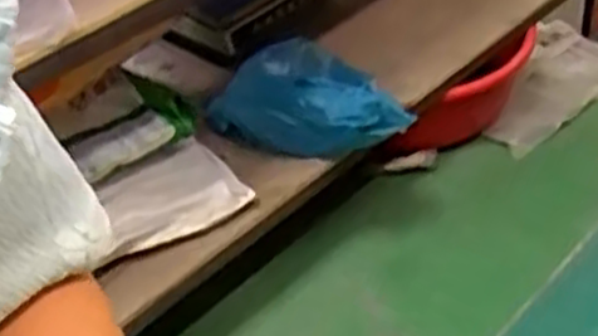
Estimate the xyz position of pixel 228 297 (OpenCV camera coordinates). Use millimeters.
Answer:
(-106, 192, 1345)

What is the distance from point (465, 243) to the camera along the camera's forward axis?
142.7 cm

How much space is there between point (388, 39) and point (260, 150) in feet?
1.535

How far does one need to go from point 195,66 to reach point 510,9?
1.789ft

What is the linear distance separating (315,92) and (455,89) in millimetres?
288

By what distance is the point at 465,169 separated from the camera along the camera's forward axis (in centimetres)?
151.7

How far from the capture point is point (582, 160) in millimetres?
1539

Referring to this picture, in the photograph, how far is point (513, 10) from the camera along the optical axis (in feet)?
5.040

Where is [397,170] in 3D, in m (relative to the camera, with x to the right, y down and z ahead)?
(0.165, 0.004, 1.535)

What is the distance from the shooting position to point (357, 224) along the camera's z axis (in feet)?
4.782

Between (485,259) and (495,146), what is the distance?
0.243 m

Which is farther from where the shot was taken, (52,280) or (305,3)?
(305,3)

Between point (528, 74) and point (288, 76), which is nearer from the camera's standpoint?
point (288, 76)

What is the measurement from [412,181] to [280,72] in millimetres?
333

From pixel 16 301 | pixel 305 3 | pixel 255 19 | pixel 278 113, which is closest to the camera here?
pixel 16 301

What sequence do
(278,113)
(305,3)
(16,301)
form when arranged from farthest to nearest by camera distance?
(305,3)
(278,113)
(16,301)

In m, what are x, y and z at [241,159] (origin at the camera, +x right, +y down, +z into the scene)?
(-0.084, -0.013, 1.321)

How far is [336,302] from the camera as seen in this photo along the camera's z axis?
4.418ft

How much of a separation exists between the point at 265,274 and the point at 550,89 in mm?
662

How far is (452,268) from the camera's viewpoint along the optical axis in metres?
1.388

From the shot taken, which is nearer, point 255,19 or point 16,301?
point 16,301

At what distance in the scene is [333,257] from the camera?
1.414m

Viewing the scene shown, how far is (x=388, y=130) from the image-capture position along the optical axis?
49.62 inches
